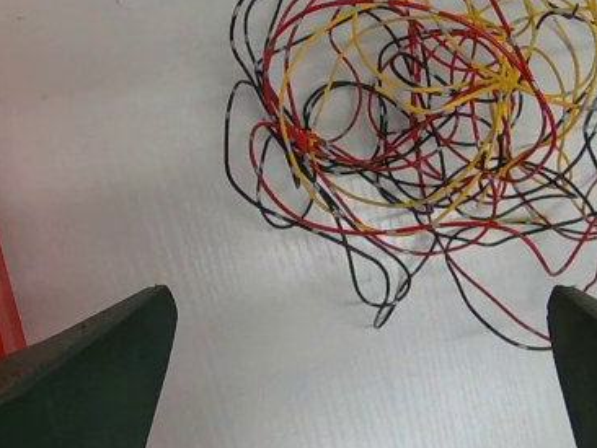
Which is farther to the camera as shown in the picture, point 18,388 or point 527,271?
point 527,271

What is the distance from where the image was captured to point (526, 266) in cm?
29.0

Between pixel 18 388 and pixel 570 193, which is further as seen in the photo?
pixel 570 193

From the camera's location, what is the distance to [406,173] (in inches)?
11.19

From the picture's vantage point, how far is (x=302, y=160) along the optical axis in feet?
0.919

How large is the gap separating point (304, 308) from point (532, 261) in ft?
0.360

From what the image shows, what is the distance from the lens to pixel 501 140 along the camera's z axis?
11.16 inches

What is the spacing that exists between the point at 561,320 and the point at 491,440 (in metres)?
0.174

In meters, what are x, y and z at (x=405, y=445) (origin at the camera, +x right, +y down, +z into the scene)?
(0.046, 0.101, 0.283)

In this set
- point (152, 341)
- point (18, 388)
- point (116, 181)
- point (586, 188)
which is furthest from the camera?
point (586, 188)

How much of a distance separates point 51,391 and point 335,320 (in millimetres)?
192

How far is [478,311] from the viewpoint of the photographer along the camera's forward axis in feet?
0.942

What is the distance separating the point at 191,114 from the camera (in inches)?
10.86

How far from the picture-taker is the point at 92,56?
27.2 cm

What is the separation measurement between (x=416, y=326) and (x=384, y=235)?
4.5 centimetres

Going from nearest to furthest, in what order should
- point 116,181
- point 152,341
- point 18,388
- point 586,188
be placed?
point 18,388 < point 152,341 < point 116,181 < point 586,188

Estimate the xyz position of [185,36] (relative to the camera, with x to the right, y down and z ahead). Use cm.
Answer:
(-5.0, -8.0, 27.7)

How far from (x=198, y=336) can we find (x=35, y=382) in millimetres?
183

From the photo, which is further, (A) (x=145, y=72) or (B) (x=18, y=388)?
(A) (x=145, y=72)

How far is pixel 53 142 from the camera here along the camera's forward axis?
26.9cm

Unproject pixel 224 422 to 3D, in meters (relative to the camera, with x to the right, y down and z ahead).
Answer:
(-0.034, 0.086, 0.274)

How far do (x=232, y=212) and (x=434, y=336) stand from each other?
0.106 meters

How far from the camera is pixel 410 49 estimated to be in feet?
0.937
